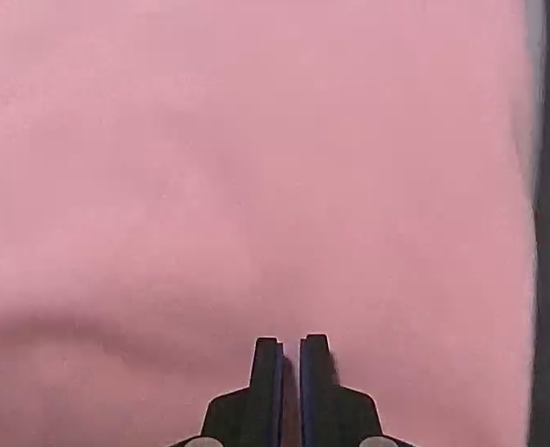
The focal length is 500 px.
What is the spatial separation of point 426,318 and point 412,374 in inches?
0.54

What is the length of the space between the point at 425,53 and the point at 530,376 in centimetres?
10.0

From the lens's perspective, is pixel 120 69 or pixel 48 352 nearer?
pixel 48 352

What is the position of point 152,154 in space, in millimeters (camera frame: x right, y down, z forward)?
(-39, -22, 155)

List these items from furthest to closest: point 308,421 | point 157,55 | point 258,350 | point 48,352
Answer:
1. point 157,55
2. point 48,352
3. point 258,350
4. point 308,421

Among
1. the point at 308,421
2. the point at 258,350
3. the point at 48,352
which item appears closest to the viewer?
the point at 308,421

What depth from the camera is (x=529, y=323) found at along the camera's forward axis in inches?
4.06

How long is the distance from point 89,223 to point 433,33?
12.5 cm

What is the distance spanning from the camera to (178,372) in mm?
123

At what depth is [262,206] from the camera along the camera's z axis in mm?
136

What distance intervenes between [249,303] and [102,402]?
0.161 feet

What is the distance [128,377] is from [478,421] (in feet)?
0.289

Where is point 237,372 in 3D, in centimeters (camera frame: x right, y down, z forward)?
(-0.9, 3.6, 11.9)

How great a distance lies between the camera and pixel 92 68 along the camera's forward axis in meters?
0.183

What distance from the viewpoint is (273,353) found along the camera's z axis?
10.6 cm

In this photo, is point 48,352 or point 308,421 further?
point 48,352

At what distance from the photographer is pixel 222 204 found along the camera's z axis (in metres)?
0.140

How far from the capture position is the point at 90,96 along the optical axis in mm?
175

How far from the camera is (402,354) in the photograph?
0.359 feet

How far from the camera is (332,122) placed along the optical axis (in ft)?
0.469

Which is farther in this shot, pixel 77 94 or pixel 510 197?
pixel 77 94

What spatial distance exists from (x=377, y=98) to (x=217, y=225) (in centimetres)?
5.9

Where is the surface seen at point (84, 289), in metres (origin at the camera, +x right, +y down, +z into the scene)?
(-0.055, 0.019, 0.138)
